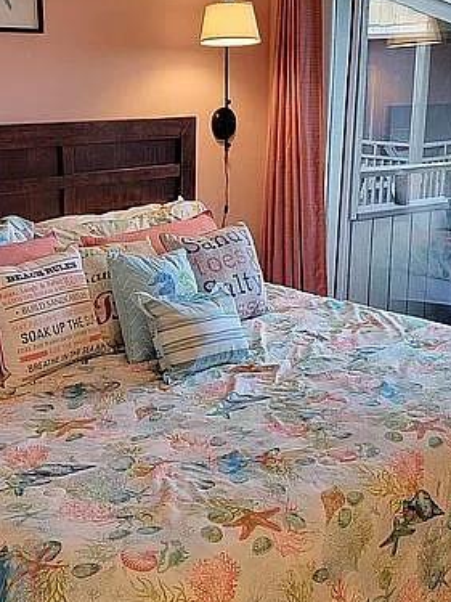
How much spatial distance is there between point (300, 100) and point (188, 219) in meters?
0.95

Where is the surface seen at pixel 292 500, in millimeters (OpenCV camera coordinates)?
(140, 414, 1791)

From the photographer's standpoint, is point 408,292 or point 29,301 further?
point 408,292

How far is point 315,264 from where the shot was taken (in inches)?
164

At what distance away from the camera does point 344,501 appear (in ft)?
6.00

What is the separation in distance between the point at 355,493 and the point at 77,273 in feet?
4.06

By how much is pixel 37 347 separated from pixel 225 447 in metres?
0.75

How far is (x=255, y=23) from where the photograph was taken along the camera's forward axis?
12.4 feet

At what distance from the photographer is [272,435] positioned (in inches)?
83.4

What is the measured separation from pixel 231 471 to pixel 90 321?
938 millimetres

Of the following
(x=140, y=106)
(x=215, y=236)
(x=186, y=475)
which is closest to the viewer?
(x=186, y=475)

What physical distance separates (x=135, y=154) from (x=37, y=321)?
137 centimetres

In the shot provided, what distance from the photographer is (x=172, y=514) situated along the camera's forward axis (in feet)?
5.59

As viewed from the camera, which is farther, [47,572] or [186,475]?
[186,475]

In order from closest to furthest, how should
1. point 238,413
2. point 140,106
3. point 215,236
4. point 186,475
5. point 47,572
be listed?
point 47,572 → point 186,475 → point 238,413 → point 215,236 → point 140,106

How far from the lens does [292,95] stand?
4.03 metres

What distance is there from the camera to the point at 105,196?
3.61 m

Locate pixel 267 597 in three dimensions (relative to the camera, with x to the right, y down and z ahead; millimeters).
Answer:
(78, 558, 1613)

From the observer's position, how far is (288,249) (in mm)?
4189

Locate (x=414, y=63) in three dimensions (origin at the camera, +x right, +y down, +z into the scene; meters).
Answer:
(0.86, -1.08, 3.95)

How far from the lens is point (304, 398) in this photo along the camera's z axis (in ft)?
7.77

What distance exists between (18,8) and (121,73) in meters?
0.54

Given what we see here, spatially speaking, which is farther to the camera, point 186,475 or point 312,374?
point 312,374
